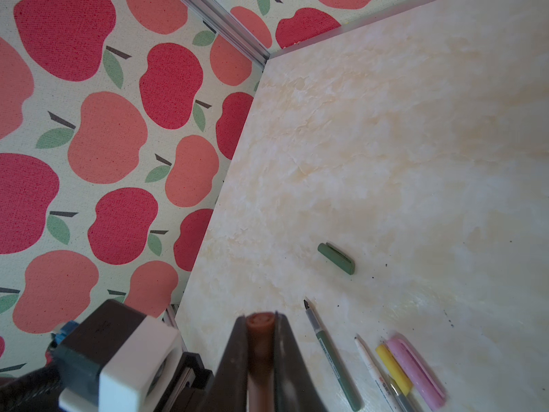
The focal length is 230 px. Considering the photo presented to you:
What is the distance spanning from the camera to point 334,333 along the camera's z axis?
1.025 ft

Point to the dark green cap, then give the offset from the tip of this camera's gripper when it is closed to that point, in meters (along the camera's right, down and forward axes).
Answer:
[336, 258], offset (0.090, 0.019, 0.226)

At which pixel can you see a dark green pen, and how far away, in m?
(333, 359), 0.296 m

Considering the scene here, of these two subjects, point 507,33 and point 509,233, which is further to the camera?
point 507,33

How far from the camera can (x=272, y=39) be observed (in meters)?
0.58

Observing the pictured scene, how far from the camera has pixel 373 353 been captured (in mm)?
276

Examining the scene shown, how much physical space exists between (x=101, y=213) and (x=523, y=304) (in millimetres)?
677

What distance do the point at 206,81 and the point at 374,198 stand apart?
509 mm

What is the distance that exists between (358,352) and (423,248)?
137mm

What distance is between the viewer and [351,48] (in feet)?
1.33

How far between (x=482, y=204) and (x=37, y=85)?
0.69 m

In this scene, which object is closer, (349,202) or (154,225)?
(349,202)

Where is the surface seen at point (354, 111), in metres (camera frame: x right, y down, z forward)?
(0.126, -0.143, 0.371)

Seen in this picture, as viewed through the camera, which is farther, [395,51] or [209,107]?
[209,107]

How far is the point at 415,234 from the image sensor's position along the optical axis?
27.4 cm

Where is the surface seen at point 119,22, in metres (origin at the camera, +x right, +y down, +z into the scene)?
(-0.325, -0.359, 0.444)

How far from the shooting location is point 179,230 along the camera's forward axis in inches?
24.96

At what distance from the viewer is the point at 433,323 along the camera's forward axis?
9.68 inches

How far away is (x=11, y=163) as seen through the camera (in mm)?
394
